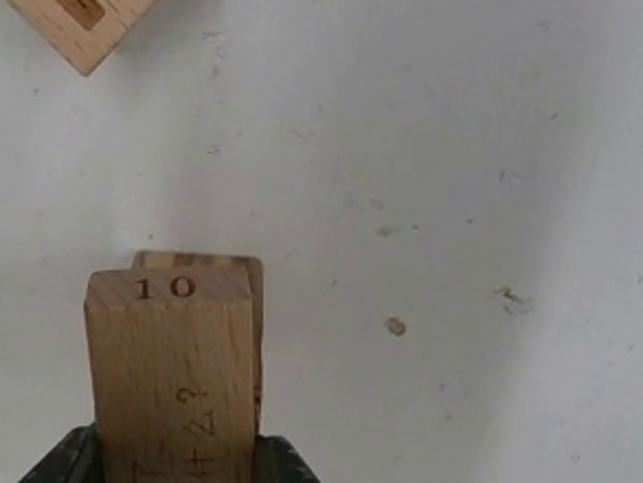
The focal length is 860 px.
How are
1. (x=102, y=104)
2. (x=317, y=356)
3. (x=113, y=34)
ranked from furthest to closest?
(x=317, y=356)
(x=102, y=104)
(x=113, y=34)

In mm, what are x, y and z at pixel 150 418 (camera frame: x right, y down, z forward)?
(-26, 27, 128)

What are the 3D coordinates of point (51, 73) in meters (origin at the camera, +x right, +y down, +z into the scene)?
(-0.057, -0.035, 0.180)

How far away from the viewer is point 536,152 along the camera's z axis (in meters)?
0.194

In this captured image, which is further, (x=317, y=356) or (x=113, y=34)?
(x=317, y=356)

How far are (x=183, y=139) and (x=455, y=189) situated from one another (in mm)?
60

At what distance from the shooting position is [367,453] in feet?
0.725

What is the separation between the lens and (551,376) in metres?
0.215

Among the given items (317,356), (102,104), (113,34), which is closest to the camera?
(113,34)

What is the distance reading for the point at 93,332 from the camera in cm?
12.3

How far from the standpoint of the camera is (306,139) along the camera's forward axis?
0.189 metres

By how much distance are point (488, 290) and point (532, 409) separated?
36 millimetres

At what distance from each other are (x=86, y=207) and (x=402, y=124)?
71 mm

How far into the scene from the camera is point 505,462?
0.225 meters

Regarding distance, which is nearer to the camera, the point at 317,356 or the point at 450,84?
the point at 450,84

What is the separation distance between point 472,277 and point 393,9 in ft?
0.205

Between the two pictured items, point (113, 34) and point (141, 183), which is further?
point (141, 183)

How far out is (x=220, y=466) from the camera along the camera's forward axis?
0.434ft

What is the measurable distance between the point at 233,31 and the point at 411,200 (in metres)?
0.053

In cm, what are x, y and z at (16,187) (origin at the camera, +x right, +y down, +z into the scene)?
(-6.8, -1.2, 18.8)

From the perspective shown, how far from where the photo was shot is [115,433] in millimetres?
128

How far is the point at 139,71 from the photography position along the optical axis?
0.181 metres

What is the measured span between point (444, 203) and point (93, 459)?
0.104 metres
